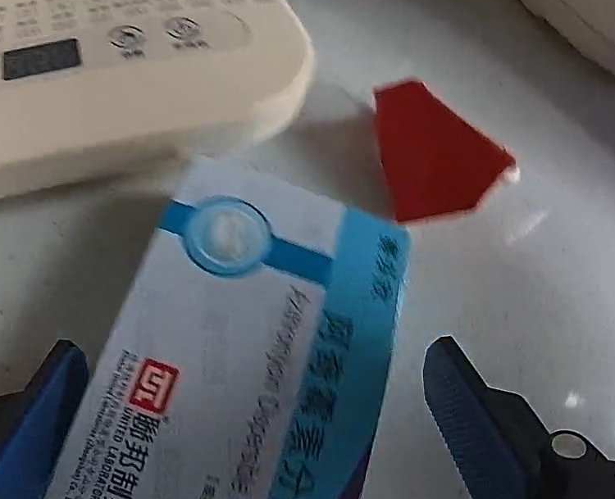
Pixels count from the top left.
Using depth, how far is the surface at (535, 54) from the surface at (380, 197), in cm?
Estimated: 16.6 centimeters.
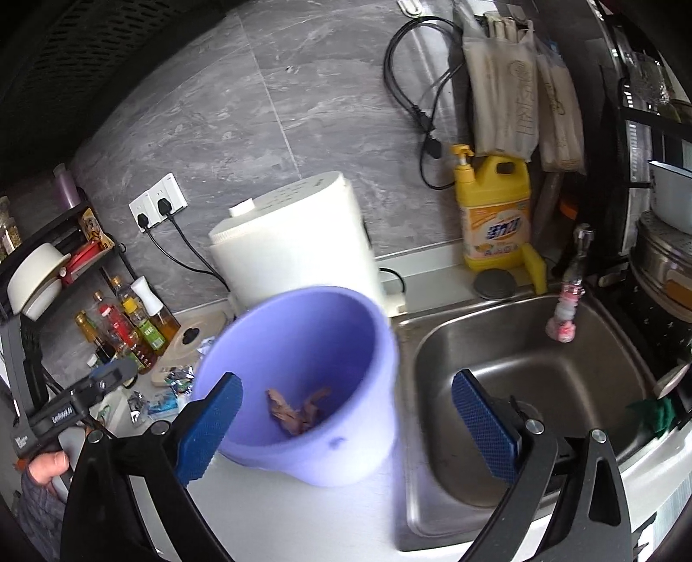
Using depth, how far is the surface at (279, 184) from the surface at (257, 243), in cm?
Estimated: 24.1 centimeters.
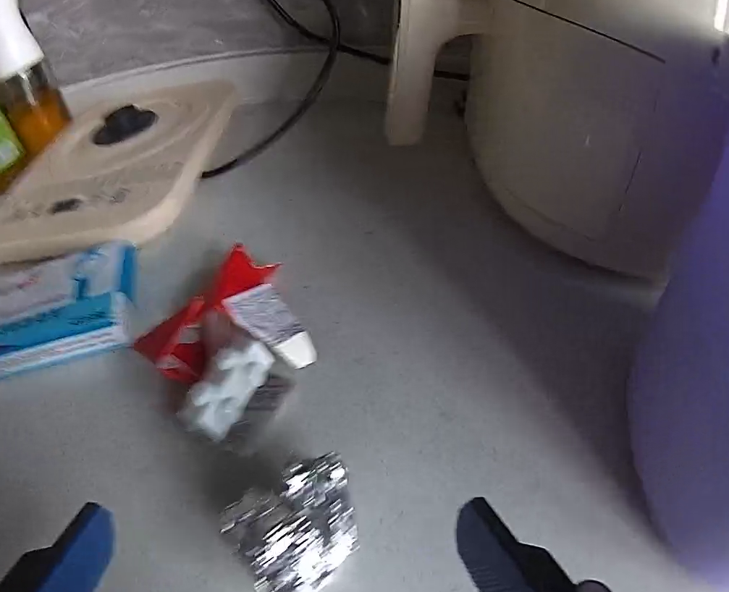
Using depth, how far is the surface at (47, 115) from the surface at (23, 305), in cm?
Estimated: 25.4 centimeters.
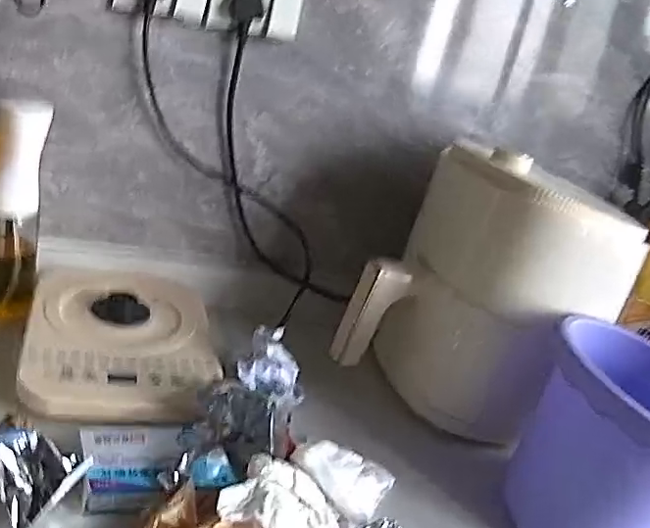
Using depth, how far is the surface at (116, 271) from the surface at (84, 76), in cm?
Estimated: 21.1 centimeters.
